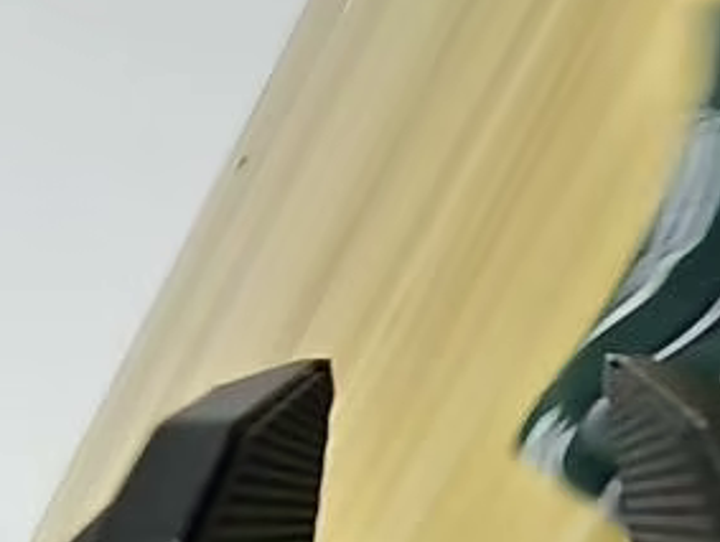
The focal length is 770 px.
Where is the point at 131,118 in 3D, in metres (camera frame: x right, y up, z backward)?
(-0.171, 0.115, -0.610)

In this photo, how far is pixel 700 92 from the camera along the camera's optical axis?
0.541 ft

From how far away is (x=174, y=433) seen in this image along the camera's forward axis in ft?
0.245

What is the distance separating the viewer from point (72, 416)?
0.647 m

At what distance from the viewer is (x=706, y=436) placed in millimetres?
68

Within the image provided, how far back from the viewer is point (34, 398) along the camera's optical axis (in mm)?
634

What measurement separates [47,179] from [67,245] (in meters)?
0.051

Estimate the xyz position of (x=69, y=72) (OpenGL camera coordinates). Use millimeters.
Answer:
(-208, 144, -593)

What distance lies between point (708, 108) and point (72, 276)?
1.810ft

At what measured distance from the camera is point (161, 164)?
624 millimetres

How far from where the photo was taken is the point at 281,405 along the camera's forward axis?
8.2 centimetres

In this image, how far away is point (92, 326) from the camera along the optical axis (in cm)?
63.6

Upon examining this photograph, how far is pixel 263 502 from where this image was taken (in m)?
0.076

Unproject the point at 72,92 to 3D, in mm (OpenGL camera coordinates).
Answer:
(-208, 130, -596)

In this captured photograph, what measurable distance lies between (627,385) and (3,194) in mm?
590

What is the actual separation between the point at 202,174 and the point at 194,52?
93mm
